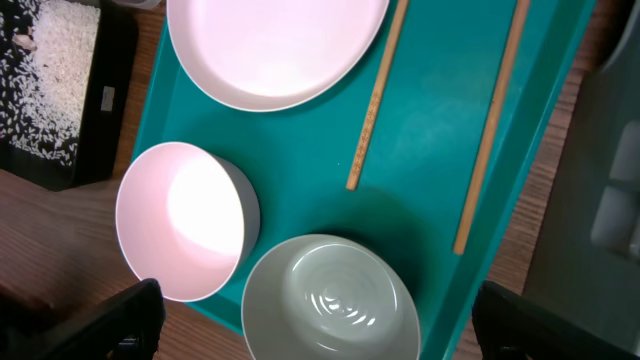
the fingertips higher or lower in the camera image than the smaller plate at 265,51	lower
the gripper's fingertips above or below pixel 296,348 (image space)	above
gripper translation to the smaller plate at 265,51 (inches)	1.7 left; 2.2 up; 8.2 forward
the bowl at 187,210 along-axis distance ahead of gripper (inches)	7.1
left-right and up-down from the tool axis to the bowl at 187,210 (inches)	4.6 left; 3.0 down
